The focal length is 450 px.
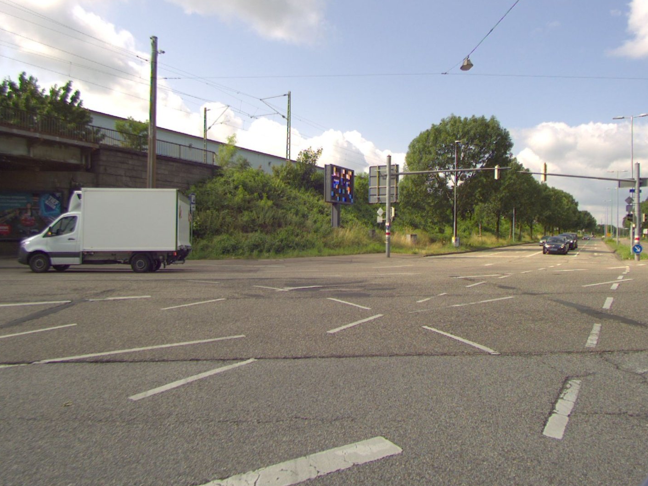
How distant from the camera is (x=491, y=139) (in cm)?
4232

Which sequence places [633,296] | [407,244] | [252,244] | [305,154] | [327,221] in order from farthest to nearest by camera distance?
[305,154] > [407,244] > [327,221] > [252,244] > [633,296]

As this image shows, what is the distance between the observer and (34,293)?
32.6 ft

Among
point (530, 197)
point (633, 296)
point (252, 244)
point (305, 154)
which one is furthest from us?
point (530, 197)

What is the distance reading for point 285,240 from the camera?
28271 mm

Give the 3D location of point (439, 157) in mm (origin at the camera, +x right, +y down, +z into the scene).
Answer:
(11111, -7908, 43479)

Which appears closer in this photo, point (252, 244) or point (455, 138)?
point (252, 244)

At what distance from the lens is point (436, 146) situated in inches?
1769

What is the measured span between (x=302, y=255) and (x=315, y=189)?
16.3 m

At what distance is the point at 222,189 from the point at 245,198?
1.70 meters

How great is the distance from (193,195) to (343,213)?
1416 cm

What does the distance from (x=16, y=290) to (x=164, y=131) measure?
55.9 meters

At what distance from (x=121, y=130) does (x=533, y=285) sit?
86.2 feet

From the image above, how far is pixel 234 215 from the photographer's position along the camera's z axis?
95.5ft

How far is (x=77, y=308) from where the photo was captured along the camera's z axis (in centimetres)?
801

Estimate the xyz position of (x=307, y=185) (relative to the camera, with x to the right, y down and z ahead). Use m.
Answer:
(-1.50, -5.02, 41.26)

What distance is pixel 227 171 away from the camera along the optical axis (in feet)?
111

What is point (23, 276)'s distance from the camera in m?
15.0

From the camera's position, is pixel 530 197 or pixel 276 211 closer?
pixel 276 211

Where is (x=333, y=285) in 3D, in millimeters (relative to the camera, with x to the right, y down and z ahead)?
(235, 1026, 11441)

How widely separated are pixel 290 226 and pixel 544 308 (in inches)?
923

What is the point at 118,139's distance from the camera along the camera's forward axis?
2847 cm

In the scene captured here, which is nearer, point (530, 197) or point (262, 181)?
point (262, 181)
